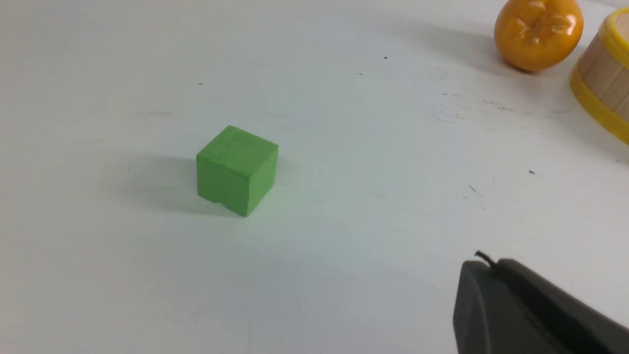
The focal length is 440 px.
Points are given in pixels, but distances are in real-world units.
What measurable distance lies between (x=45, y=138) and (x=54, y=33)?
13.9 cm

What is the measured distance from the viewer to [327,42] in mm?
443

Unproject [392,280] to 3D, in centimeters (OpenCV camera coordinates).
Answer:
(4.3, 5.5, 25.1)

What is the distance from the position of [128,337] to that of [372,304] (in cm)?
12.1

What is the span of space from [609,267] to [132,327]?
286 millimetres

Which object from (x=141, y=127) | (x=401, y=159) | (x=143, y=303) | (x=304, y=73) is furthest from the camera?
(x=304, y=73)

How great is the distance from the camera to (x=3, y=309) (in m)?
0.202

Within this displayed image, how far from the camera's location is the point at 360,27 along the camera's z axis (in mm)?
480

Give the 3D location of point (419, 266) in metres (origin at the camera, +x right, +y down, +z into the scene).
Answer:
(0.060, 0.049, 0.261)

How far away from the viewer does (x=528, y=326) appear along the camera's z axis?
0.287ft

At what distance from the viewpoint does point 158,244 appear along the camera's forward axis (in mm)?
241

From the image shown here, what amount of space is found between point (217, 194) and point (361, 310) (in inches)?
4.19

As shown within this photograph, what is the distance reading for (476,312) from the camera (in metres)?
0.098

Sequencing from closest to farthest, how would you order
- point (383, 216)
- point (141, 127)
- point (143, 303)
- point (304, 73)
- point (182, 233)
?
point (143, 303)
point (182, 233)
point (383, 216)
point (141, 127)
point (304, 73)

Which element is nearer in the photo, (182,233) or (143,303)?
(143,303)

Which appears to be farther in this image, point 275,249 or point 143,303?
point 275,249

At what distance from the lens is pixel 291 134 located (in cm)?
32.9

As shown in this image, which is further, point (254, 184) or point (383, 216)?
point (383, 216)

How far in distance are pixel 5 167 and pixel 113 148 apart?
5.9cm

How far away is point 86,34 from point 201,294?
27.6cm

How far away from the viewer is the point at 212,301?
22.3 centimetres

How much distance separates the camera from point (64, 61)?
0.346m

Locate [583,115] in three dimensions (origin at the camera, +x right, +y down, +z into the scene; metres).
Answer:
(0.255, -0.065, 0.428)
